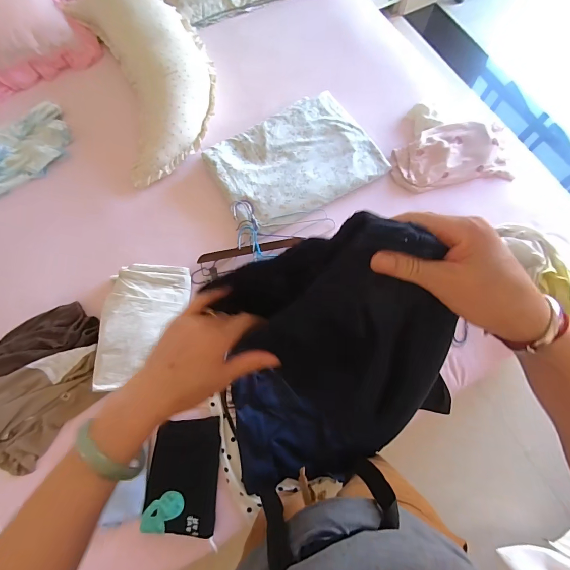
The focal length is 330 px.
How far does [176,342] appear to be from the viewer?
30.8 cm

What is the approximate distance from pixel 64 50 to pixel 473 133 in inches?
54.87

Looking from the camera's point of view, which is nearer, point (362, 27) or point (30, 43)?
point (30, 43)

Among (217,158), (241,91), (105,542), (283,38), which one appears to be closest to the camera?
(105,542)

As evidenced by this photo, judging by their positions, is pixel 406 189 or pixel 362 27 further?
pixel 362 27

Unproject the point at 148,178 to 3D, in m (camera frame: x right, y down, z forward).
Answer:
(-0.426, -0.332, 1.016)

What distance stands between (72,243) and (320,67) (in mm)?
1050

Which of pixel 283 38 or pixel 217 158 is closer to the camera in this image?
pixel 217 158

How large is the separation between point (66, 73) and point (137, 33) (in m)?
0.30

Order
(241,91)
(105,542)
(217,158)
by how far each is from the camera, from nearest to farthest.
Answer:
(105,542), (217,158), (241,91)

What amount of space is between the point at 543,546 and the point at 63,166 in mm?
1944

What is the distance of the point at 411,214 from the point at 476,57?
2560 mm

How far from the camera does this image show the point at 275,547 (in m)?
0.41

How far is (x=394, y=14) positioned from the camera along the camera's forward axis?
1.84 m

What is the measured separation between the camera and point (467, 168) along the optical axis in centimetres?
102.1

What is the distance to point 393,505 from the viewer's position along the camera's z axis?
0.39 m

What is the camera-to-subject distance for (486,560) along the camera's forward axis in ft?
3.42

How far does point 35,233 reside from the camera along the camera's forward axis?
1.01 metres

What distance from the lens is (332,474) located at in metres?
0.77

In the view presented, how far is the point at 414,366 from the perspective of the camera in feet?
1.07

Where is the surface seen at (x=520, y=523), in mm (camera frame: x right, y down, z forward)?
(739, 748, 1026)

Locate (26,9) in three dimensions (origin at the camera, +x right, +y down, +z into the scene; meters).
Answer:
(-0.854, -0.909, 1.080)

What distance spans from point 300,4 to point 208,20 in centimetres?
36.8
